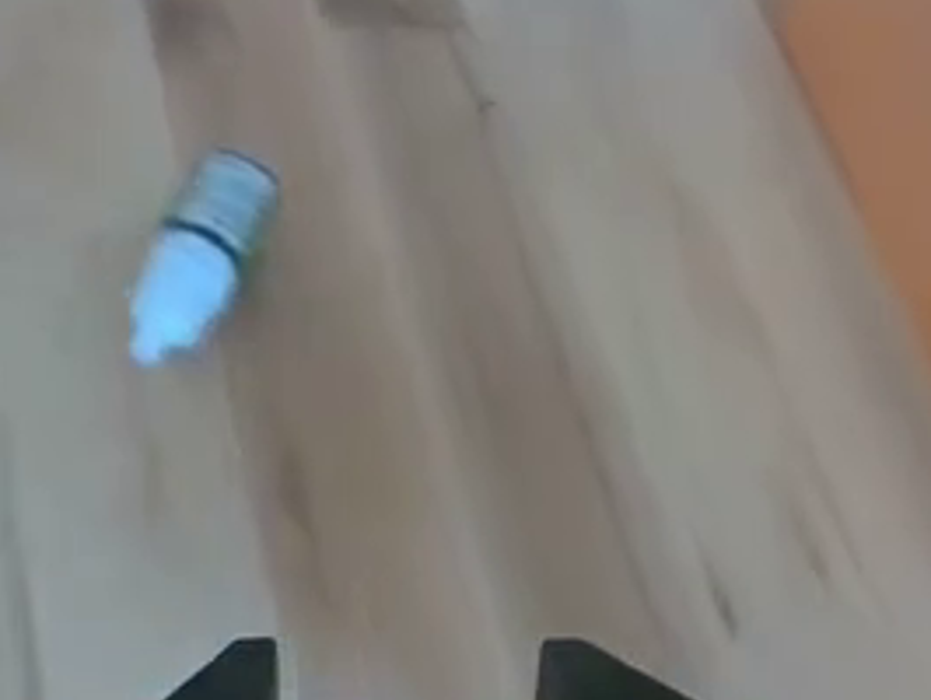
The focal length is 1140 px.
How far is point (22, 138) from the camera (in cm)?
24.4
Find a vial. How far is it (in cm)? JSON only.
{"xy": [222, 211], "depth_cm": 22.4}
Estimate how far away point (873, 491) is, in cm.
25.6
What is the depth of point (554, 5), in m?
0.301
